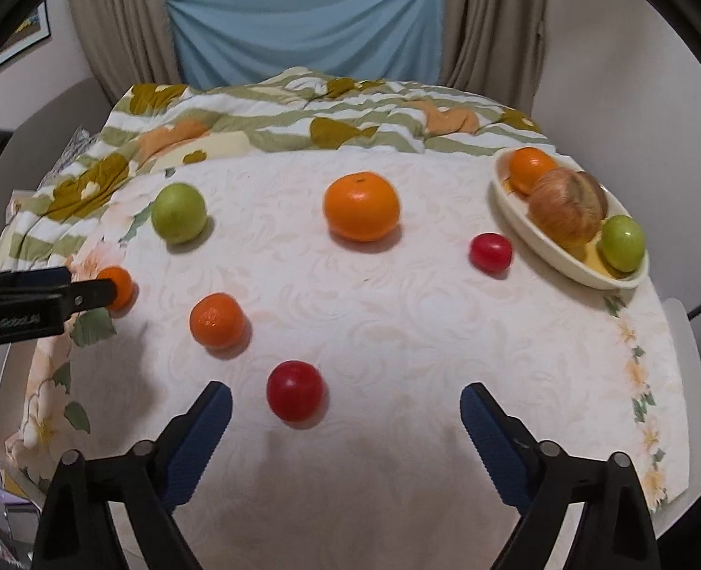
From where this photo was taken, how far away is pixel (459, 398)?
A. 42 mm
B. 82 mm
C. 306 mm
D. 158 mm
D
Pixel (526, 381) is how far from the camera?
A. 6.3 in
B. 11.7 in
A
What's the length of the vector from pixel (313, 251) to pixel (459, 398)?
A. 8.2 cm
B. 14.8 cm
B
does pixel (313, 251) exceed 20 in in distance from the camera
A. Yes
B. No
B
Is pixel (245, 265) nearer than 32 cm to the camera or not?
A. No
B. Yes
B
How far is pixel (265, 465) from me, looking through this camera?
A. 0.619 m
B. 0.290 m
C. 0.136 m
C
